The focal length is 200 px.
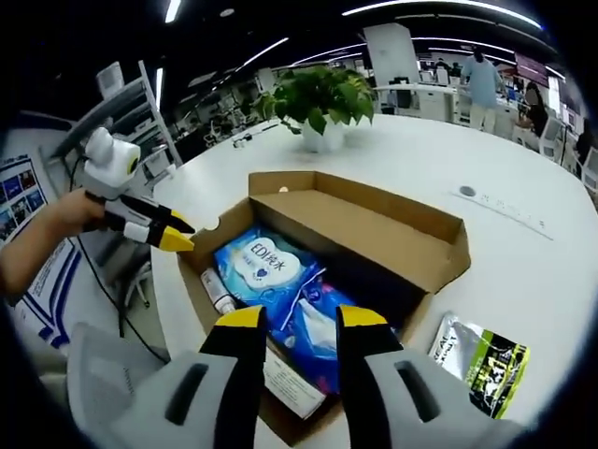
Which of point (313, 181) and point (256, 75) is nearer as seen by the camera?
point (313, 181)

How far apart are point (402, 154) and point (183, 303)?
630mm

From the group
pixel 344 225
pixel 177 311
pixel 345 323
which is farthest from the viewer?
pixel 177 311

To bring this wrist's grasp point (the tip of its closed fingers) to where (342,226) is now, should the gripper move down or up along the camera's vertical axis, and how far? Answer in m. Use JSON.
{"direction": "up", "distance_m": 0.049}

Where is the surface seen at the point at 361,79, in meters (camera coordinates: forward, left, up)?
(0.466, -0.186, 0.434)

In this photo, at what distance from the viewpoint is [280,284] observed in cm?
22.8

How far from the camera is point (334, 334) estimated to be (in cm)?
14.8

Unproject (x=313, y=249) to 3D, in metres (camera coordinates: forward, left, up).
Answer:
(0.233, -0.016, -0.033)

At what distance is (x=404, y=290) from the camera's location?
14.3 cm

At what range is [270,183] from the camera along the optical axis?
342mm

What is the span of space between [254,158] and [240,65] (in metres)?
6.169

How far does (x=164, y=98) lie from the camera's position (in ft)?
13.125

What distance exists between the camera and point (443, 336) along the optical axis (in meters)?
0.148

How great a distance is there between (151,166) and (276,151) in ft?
5.878

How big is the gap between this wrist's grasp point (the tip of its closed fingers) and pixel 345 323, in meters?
0.044

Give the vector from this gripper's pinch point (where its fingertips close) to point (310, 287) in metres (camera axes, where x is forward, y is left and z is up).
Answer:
(0.075, 0.000, -0.016)

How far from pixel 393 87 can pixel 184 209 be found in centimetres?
360.8

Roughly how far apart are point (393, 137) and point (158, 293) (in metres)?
0.826

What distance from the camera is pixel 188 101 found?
4.495 m

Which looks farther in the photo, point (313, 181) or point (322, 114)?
point (322, 114)

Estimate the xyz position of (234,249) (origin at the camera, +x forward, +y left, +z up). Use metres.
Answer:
(0.304, 0.107, -0.045)

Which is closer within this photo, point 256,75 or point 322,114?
point 322,114

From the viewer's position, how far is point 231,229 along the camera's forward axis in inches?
12.21

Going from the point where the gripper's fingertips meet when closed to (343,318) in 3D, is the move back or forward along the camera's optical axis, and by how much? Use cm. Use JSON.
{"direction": "back", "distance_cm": 3.7}

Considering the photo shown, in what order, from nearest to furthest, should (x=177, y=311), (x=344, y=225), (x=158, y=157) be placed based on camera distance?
(x=344, y=225) → (x=177, y=311) → (x=158, y=157)

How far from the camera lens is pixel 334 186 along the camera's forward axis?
0.364 metres

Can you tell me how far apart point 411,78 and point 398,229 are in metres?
5.494
